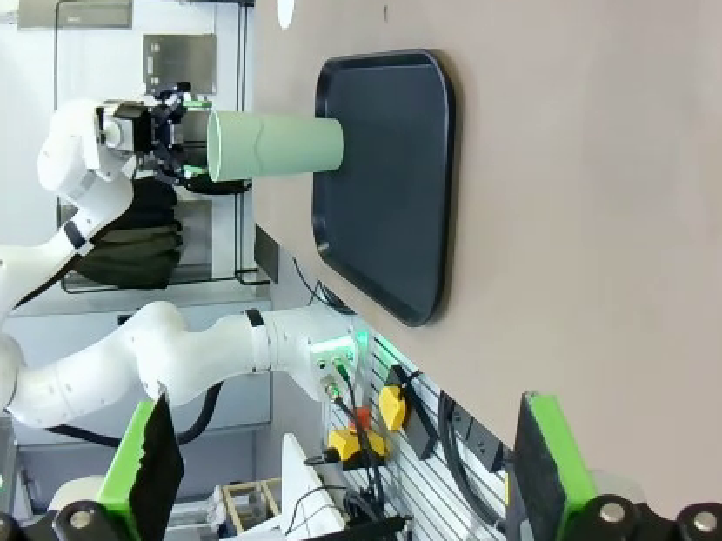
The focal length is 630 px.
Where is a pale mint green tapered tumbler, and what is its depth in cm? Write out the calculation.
Location: (247, 143)
Endpoints: (207, 146), (343, 146)
Apparent size = 343 - 207 = 136 px
True size ≈ 16.5 cm
Distance = focal length · true size / apparent size = 630 · 16.5 / 136 = 76.4 cm
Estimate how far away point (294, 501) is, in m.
1.34
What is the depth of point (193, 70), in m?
4.28
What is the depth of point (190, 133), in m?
0.89
